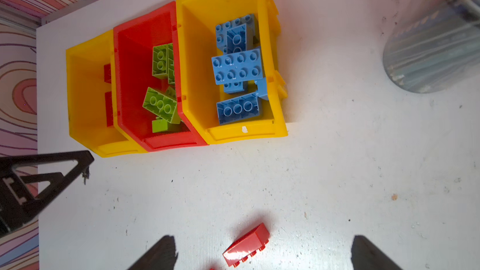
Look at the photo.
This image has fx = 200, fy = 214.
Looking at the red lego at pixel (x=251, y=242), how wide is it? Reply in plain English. About 28 mm, judging by the image.
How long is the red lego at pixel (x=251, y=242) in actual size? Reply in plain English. Approximately 70 mm.
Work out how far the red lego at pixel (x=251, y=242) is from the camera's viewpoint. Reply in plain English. Somewhere near 263 mm.
